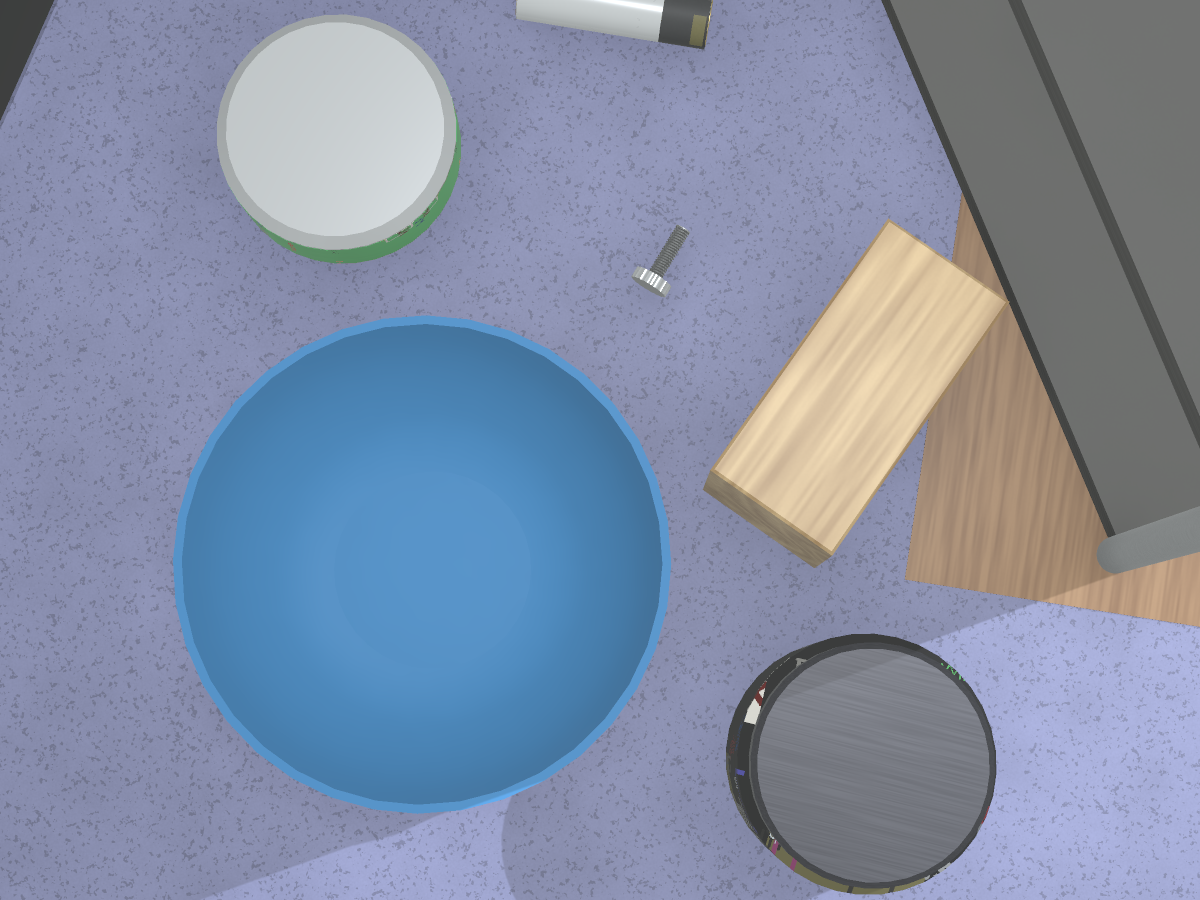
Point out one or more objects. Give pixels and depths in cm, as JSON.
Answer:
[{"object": "bowl", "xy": [422, 564], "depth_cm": 85.3}, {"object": "jar", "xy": [862, 763], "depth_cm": 74.1}]

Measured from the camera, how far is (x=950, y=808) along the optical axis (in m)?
0.740

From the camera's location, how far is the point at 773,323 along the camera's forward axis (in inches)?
34.06

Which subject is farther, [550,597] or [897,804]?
[550,597]

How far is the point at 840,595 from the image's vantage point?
0.854 m

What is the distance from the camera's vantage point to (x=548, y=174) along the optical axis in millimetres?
872

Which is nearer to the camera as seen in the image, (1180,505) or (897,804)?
(897,804)

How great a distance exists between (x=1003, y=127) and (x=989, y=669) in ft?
0.639

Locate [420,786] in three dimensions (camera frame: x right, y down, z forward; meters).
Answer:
(-0.061, 0.115, 0.811)

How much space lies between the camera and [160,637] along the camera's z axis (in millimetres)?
855

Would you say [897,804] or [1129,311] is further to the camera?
[1129,311]

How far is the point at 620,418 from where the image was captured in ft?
2.660

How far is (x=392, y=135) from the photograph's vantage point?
838mm

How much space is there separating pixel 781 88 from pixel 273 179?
18.9 centimetres

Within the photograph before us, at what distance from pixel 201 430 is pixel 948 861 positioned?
0.312 metres

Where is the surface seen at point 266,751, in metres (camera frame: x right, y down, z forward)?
(-0.112, 0.101, 0.800)

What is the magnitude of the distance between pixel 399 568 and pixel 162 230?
152 millimetres

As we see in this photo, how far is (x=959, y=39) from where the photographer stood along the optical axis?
0.861 meters
